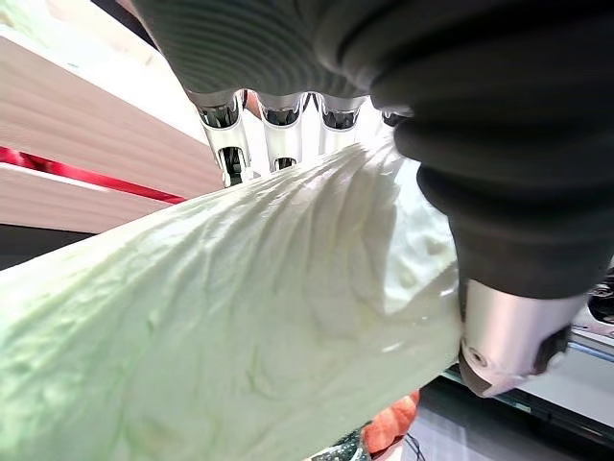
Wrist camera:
The depth at the point at (363, 399) is 9.2cm.
Out of the point at (313, 56) and the point at (36, 230), closest to the camera is the point at (313, 56).
The point at (151, 349) lies at roughly 9.0cm from the camera.
The distance between the camera and the point at (487, 359) comes out to 8.7cm.
From the viewpoint of this photo, the point at (228, 45) is 7.2cm away.
A string stretched from the point at (151, 349) to the point at (363, 399) would measure 6.5cm.
The z-distance from the camera to the point at (259, 398) is 8.8cm.
